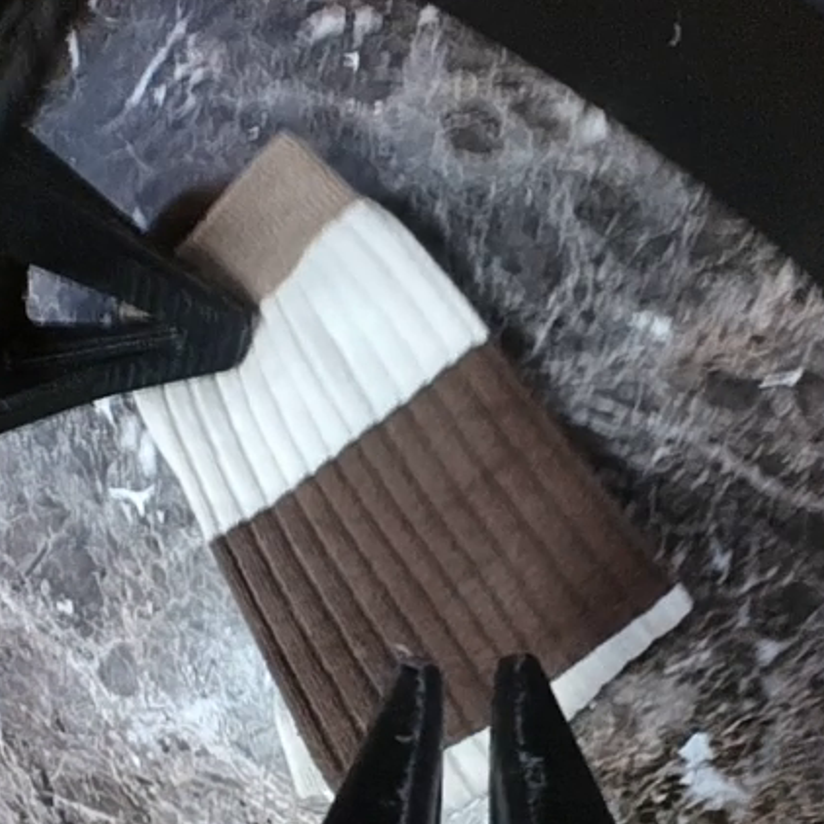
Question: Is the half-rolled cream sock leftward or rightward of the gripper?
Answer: left

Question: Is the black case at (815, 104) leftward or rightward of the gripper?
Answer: right

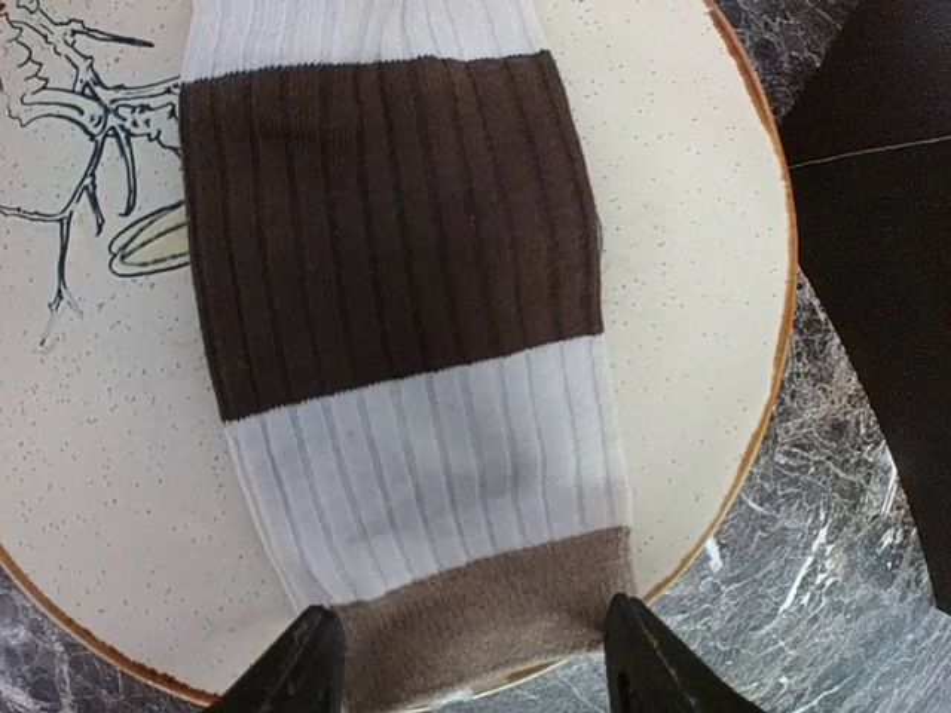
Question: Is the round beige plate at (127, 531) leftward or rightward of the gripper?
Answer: left

